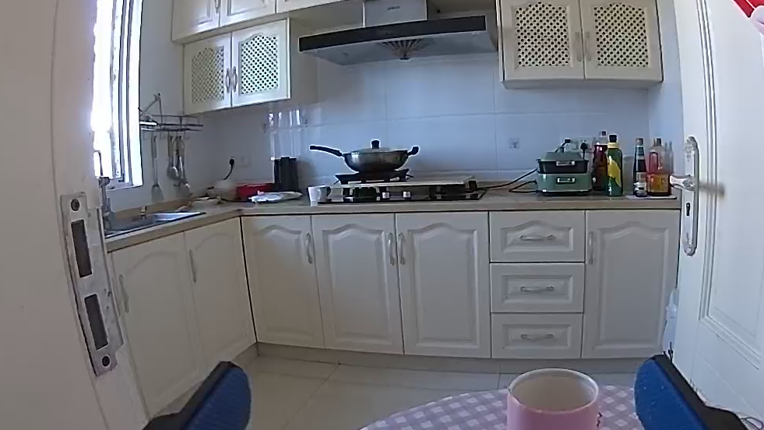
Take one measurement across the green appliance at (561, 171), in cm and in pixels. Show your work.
Actual span ≈ 22.7 cm
Edges: (538, 171), (589, 171)
Span in pixels = 589 - 538 = 51 px
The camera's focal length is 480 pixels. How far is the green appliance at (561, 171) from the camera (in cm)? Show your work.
Distance from the camera = focal length × actual span / span in pixels = 480 × 22.7 / 51 = 213.6 cm
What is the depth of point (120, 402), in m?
0.31
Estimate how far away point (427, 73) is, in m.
2.45
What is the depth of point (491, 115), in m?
2.42
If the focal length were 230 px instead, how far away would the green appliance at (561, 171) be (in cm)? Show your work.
Distance from the camera = focal length × actual span / span in pixels = 230 × 22.7 / 51 = 102.4 cm
